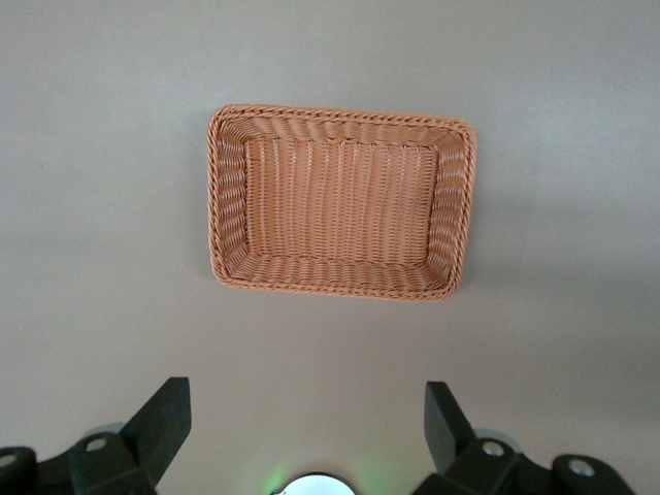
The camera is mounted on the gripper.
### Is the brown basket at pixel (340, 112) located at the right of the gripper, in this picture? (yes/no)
yes

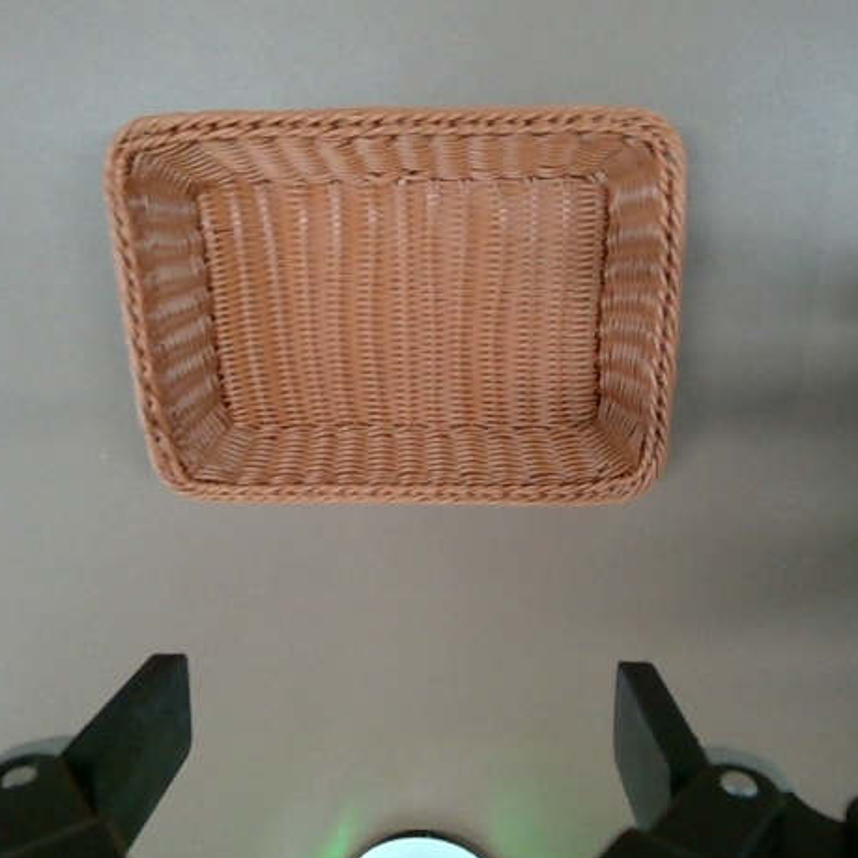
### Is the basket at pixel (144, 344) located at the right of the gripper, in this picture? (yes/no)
no

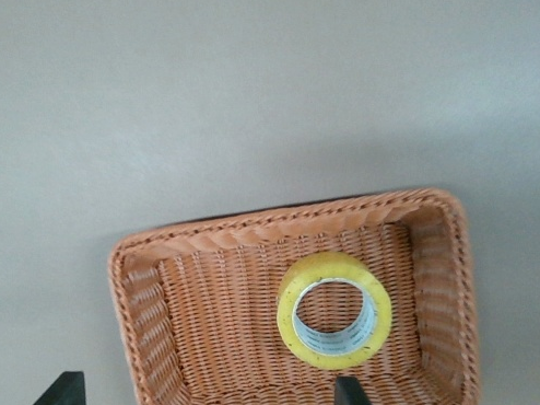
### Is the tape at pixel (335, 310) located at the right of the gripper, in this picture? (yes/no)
yes

